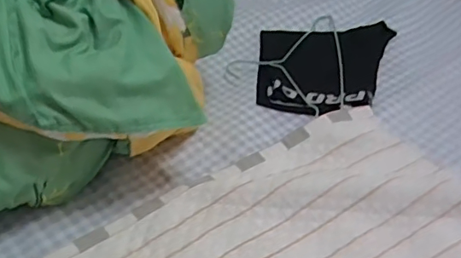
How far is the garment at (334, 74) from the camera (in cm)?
95.4
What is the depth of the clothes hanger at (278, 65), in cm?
96.4
